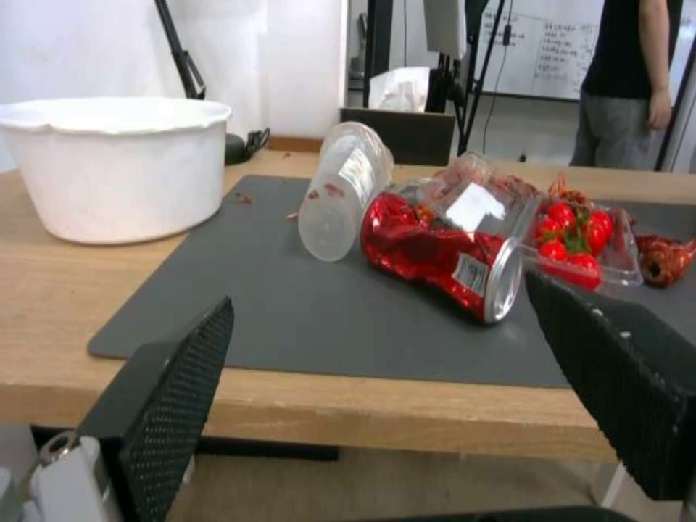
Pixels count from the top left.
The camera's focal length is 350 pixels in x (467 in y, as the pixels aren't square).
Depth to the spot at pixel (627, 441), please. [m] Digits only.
0.077
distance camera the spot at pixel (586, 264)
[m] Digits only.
0.309
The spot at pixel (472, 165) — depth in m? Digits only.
0.498
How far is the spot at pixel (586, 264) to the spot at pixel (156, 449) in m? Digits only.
0.345
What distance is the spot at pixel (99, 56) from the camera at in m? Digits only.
0.760
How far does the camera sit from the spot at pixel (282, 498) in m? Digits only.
1.045
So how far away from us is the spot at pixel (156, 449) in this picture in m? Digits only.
0.074
